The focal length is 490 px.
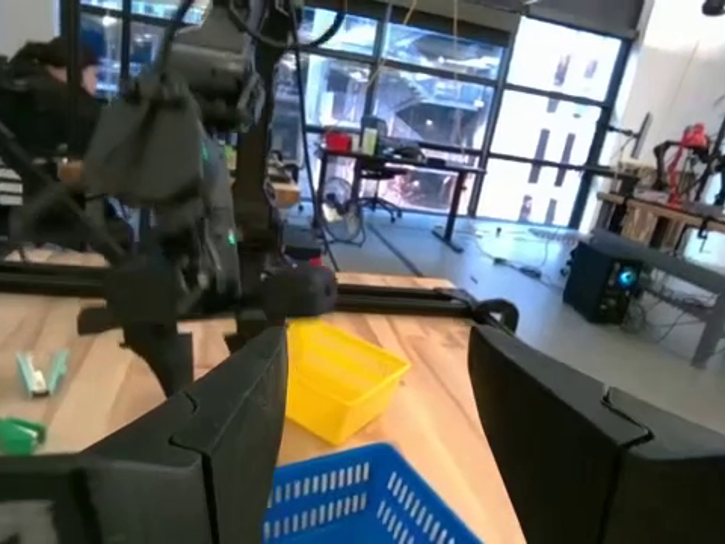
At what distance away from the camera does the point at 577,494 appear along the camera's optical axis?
74 mm

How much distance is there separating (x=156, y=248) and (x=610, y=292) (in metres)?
3.622

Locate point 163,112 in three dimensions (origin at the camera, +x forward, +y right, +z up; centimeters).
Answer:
(26.1, -10.8, 8.7)

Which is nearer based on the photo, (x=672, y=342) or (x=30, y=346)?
(x=30, y=346)

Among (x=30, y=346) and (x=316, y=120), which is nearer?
(x=30, y=346)

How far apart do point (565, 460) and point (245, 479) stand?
0.163ft

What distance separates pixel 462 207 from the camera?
186.26 inches

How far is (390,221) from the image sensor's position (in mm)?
4727

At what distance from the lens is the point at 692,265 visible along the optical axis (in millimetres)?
3147

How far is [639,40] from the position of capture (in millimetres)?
4317

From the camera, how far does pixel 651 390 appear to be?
2680 mm

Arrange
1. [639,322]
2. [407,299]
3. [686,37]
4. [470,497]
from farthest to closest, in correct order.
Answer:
[686,37] → [639,322] → [407,299] → [470,497]

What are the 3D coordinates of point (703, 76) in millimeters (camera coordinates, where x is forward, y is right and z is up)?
(4000, 2733, 1571)

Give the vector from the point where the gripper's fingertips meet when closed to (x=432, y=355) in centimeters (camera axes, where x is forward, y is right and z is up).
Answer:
(54.2, 8.5, -9.2)

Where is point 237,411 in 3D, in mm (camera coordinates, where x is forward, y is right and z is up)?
(70, -18, -20)

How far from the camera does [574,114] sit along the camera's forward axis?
463.5 centimetres

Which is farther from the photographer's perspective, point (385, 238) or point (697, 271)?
point (385, 238)

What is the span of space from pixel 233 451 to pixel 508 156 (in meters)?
4.916

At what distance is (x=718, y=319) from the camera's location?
121.85 inches

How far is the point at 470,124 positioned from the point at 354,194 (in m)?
1.318

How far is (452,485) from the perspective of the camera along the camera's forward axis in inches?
16.57

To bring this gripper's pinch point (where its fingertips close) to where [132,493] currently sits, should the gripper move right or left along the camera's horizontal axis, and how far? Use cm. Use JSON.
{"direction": "left", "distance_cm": 2.7}

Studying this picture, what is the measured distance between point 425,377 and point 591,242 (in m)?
3.342

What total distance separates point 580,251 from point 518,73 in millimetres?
1888

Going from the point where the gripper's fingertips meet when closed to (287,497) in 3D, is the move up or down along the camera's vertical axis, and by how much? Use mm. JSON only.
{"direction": "down", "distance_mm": 134}

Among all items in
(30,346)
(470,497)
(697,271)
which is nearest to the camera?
(470,497)

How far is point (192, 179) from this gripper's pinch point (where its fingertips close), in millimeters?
195
